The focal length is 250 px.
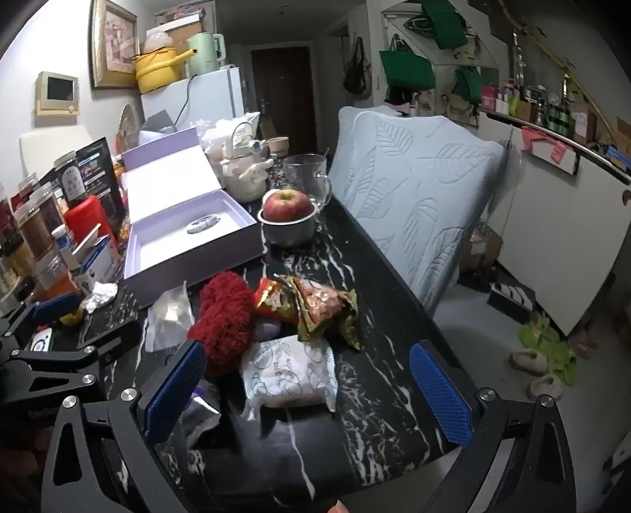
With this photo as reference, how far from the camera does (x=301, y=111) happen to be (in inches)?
136.56

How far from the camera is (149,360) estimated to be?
233mm

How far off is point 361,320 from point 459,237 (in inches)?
9.37

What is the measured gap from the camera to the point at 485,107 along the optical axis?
1.123m

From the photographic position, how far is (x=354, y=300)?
0.289 metres

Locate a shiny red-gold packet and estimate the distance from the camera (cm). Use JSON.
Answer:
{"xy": [309, 305], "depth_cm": 23.1}

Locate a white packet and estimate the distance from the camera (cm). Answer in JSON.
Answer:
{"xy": [289, 371], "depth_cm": 18.9}

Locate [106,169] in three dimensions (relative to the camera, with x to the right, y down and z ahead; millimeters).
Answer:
(-514, -226, 421)

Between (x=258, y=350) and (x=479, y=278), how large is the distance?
5.008 ft

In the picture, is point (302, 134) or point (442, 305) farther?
point (302, 134)

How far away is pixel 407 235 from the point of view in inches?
18.81

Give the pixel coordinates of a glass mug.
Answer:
(307, 178)

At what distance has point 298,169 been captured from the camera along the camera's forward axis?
43.8 centimetres

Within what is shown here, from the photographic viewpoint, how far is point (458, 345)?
3.313 feet

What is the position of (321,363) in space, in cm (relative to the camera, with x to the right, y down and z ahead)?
(0.6, 9.4, 20.4)

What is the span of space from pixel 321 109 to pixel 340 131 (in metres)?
2.941

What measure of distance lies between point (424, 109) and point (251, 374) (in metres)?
2.324

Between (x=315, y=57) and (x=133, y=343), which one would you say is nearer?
(x=133, y=343)

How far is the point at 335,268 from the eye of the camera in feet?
1.178

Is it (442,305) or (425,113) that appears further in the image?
(425,113)
